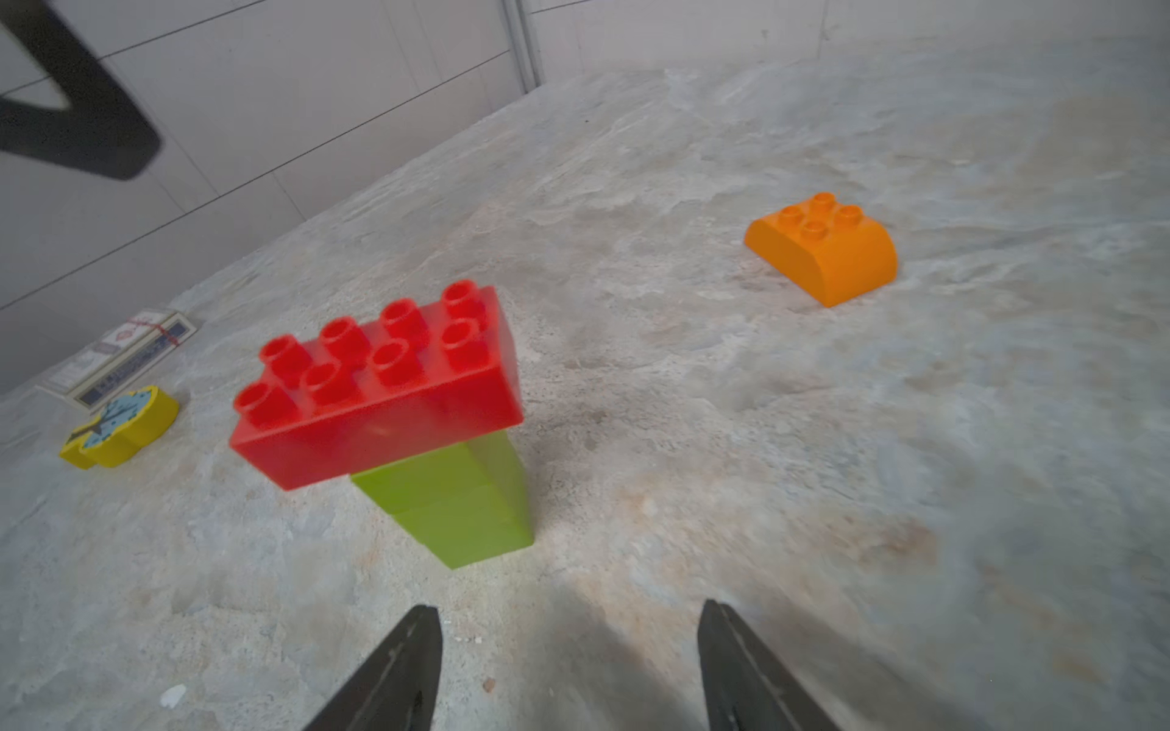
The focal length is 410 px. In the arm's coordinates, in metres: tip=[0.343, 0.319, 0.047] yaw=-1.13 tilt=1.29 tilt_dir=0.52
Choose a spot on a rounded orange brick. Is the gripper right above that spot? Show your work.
Rounded orange brick: at (824, 254)
Where the gripper would land: (596, 662)
Error right in the image ~ 0.108 m
Error up in the image ~ 0.129 m
Image right, in the arm's axes = (cos(yaw), sin(yaw)) = (cos(-1.13), sin(-1.13)) = (0.427, -0.904)
Image up, in the arm's axes = (-sin(yaw), cos(yaw)) = (0.904, 0.427)
Move = error right * image right + error up * image up = 0.108 * (0.427, -0.904) + 0.129 * (0.904, 0.427) = (0.163, -0.043) m
New position = tip + move = (0.343, 0.319) + (0.163, -0.043) = (0.506, 0.276) m
Distance to move = sqrt(0.163**2 + (-0.043)**2) = 0.169 m
Lined up (within 0.02 m)? 0.169 >= 0.02, so no
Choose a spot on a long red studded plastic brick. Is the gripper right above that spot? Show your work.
Long red studded plastic brick: at (379, 387)
Where the gripper would land: (596, 662)
Error right in the image ~ -0.029 m
Error up in the image ~ 0.029 m
Image right, in the arm's axes = (cos(yaw), sin(yaw)) = (cos(-1.13), sin(-1.13)) = (0.427, -0.904)
Image up, in the arm's axes = (-sin(yaw), cos(yaw)) = (0.904, 0.427)
Move = error right * image right + error up * image up = -0.029 * (0.427, -0.904) + 0.029 * (0.904, 0.427) = (0.014, 0.039) m
New position = tip + move = (0.343, 0.319) + (0.014, 0.039) = (0.357, 0.358) m
Distance to move = sqrt(0.014**2 + 0.039**2) = 0.041 m
Lined up (within 0.02 m)? 0.041 >= 0.02, so no
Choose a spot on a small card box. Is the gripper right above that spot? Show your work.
Small card box: at (121, 351)
Where the gripper would land: (596, 662)
Error right in the image ~ -0.368 m
Error up in the image ~ 0.214 m
Image right, in the arm's axes = (cos(yaw), sin(yaw)) = (cos(-1.13), sin(-1.13)) = (0.427, -0.904)
Image up, in the arm's axes = (-sin(yaw), cos(yaw)) = (0.904, 0.427)
Move = error right * image right + error up * image up = -0.368 * (0.427, -0.904) + 0.214 * (0.904, 0.427) = (0.036, 0.424) m
New position = tip + move = (0.343, 0.319) + (0.036, 0.424) = (0.379, 0.743) m
Distance to move = sqrt(0.036**2 + 0.424**2) = 0.426 m
Lined up (within 0.02 m)? 0.426 >= 0.02, so no
